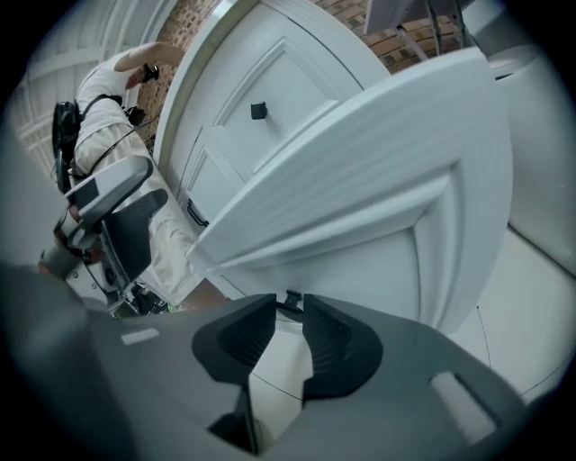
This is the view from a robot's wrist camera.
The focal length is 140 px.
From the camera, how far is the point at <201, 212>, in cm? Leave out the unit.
44.4

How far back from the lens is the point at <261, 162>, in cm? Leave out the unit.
25.6

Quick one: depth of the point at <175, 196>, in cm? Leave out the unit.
46.2

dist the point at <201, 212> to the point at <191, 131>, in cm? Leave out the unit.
27.6

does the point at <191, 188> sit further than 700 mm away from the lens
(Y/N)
N

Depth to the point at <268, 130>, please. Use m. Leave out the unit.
0.212

